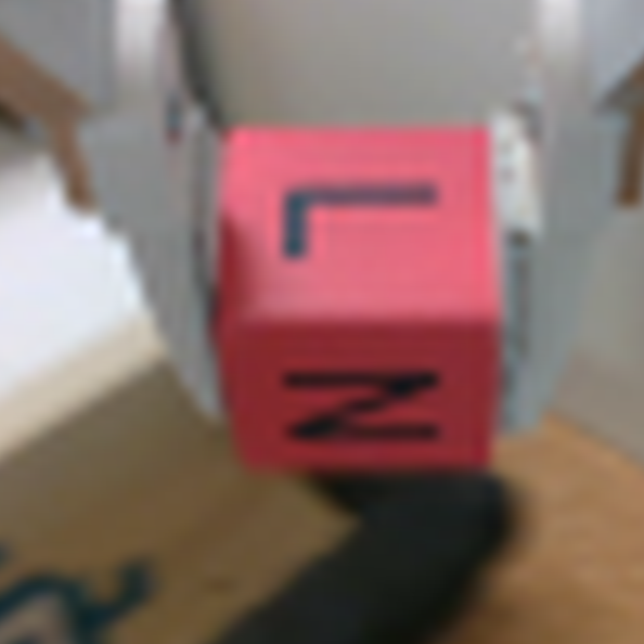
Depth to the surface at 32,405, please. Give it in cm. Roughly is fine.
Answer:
About 32 cm.
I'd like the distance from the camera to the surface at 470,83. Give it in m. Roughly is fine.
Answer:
About 0.47 m.
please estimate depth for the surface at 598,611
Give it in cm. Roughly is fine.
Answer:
About 48 cm.
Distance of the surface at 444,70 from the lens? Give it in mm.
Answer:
About 482 mm.
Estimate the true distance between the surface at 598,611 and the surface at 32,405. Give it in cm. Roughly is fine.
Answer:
About 25 cm.
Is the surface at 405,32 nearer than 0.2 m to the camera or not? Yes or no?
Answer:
No.
